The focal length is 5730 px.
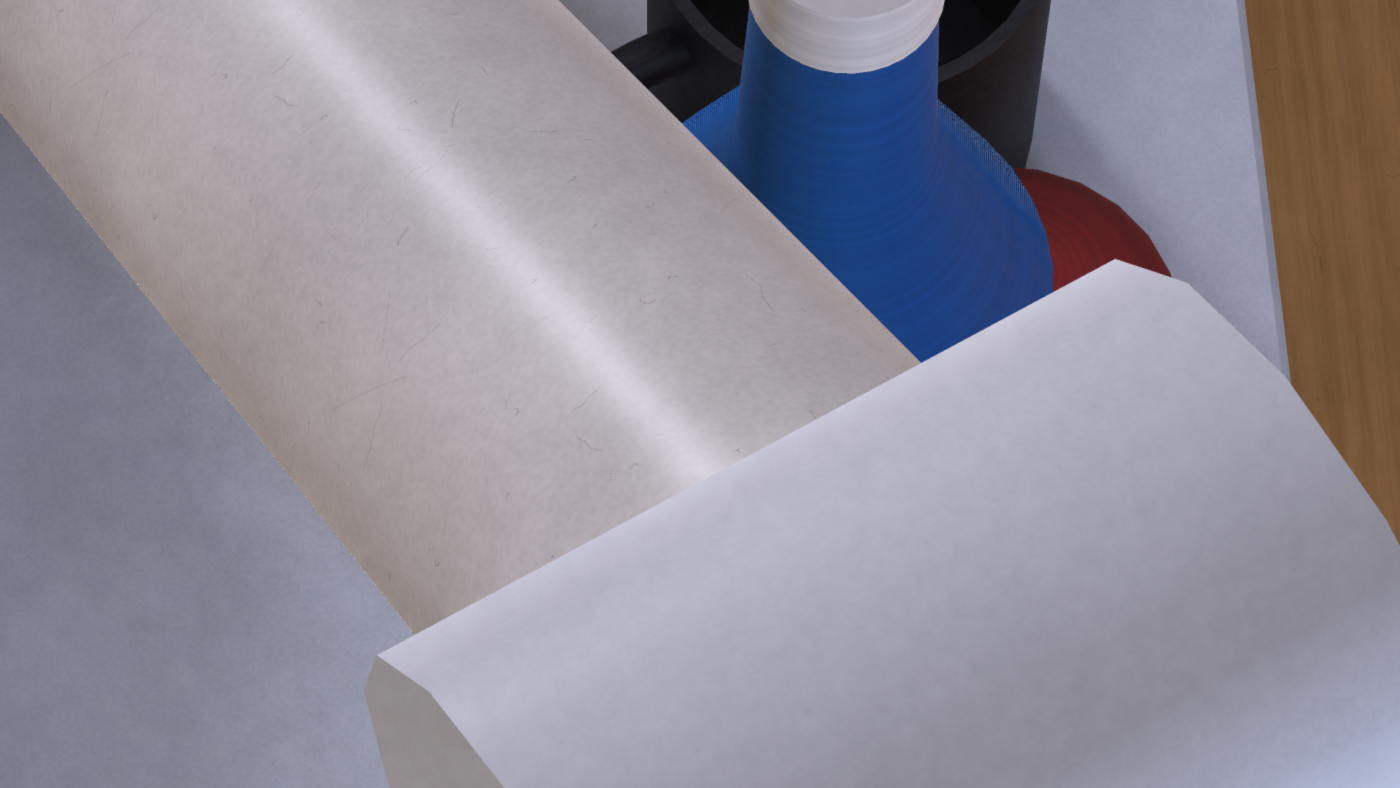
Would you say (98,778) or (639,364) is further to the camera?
(98,778)

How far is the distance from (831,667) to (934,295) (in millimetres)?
416

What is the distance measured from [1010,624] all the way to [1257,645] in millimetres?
22

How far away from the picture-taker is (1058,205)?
110.0 centimetres

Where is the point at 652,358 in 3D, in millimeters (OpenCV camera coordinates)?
(-5, -3, 555)

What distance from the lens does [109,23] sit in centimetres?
63.7

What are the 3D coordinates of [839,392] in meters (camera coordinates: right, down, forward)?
(0.013, 0.000, 0.548)

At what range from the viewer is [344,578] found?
3.712ft

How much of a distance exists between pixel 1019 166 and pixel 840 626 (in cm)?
66.3

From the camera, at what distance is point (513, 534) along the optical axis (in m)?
0.552

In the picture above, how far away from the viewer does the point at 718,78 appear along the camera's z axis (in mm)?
1102

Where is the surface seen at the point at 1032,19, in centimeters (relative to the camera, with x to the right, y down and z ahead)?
(6.4, -7.2, 110.1)

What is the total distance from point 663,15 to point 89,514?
152 mm

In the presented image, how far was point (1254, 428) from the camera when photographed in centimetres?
51.4

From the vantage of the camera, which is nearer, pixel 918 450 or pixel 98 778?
pixel 918 450

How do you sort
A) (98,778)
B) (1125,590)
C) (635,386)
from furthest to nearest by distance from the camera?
(98,778)
(635,386)
(1125,590)

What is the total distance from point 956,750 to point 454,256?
0.330 feet

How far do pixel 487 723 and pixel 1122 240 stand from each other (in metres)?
0.606

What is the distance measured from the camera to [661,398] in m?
0.550

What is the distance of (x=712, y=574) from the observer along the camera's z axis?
20.21 inches

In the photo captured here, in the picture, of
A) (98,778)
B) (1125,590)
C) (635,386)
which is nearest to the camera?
(1125,590)

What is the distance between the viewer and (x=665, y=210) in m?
0.579

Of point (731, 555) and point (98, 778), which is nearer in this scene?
point (731, 555)
